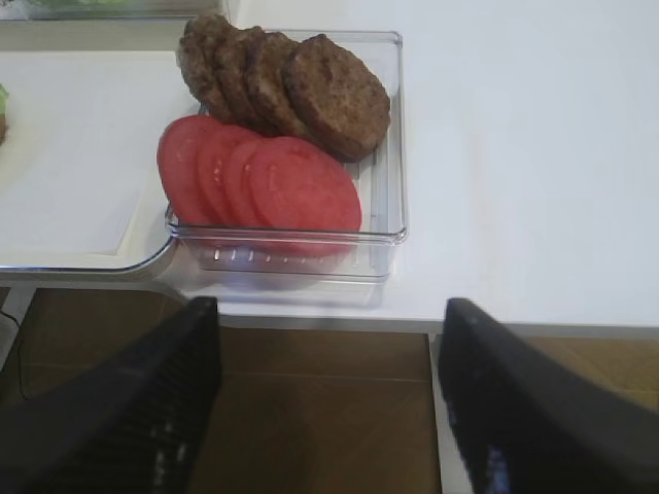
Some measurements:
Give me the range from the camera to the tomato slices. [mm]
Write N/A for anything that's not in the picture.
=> 287 millimeters, roughly.
